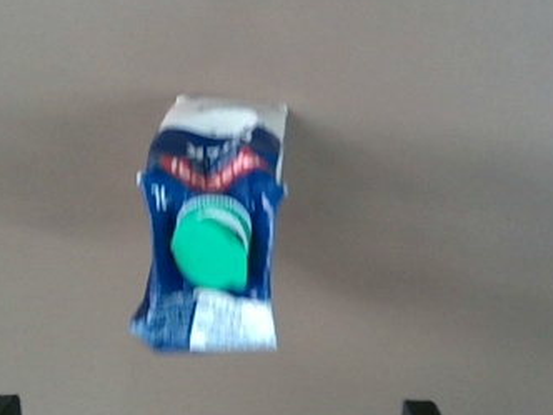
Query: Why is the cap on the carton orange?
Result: The cap on the carton isn't orange, it's green.
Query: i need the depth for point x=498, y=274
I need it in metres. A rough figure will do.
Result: Roughly 0.47 metres.
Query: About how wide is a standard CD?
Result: About 12 cm
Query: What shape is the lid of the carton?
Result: Round
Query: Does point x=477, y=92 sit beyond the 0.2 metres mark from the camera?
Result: Yes.
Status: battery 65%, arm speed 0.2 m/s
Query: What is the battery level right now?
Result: 65%
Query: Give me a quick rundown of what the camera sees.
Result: A mostly blue carton with a green screw cap sits on a plain brownish surface, casting a soft shadow. The view is a little blurry, and two small dark tips show at the bottom edge. Nothing else is on the surface.
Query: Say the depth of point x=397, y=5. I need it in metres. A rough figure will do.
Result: Roughly 0.41 metres.
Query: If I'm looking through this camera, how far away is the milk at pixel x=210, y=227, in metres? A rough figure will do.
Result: Roughly 0.25 metres.
